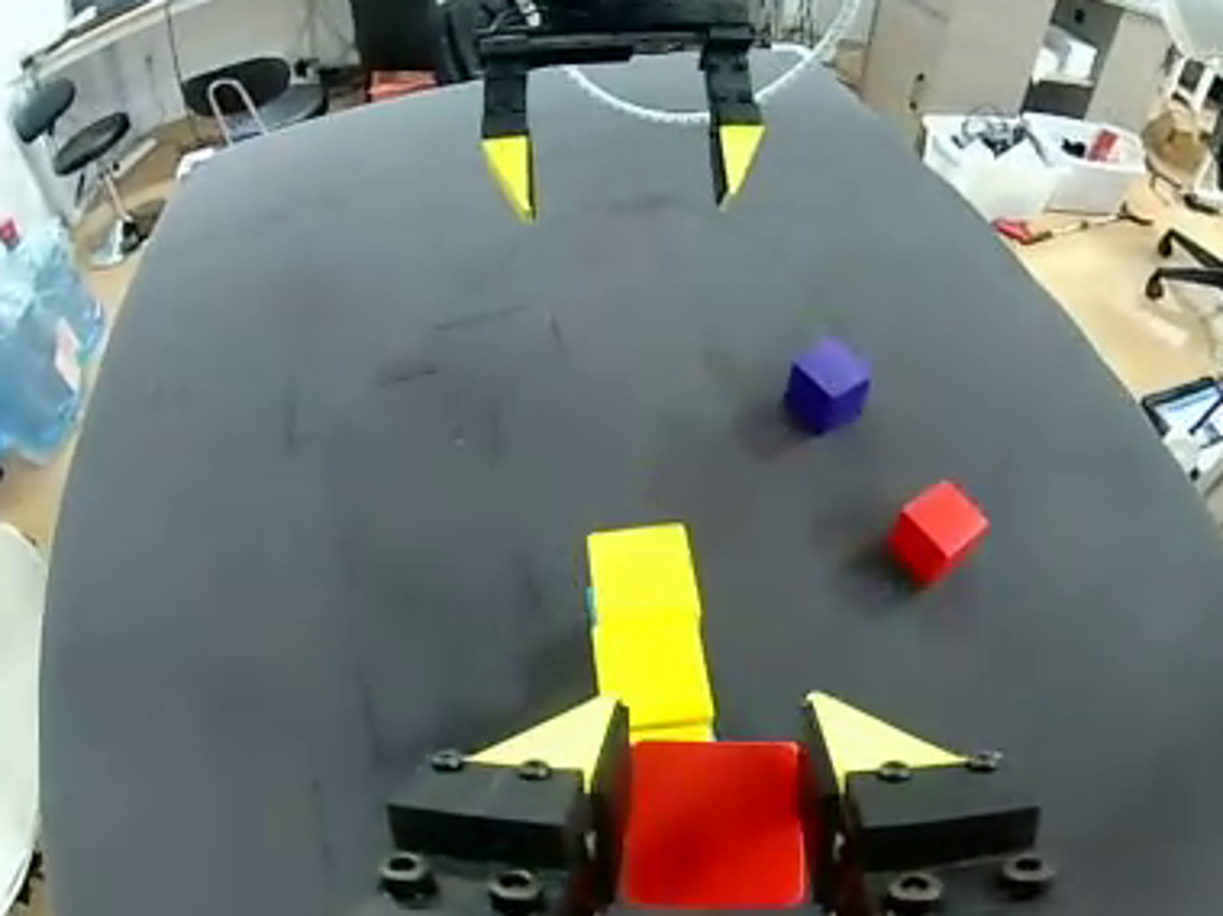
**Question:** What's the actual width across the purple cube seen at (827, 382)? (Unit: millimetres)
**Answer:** Something like 41 millimetres.

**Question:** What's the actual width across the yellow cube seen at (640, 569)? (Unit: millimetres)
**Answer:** Something like 30 millimetres.

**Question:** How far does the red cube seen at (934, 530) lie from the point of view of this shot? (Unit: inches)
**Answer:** Looks like 11.2 inches.

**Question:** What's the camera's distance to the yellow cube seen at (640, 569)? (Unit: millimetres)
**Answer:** Roughly 200 millimetres.

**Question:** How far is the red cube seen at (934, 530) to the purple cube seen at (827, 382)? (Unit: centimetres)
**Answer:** Around 9.2 centimetres, point to point.

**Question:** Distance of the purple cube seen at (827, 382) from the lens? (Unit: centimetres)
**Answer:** It's 33.1 centimetres away.

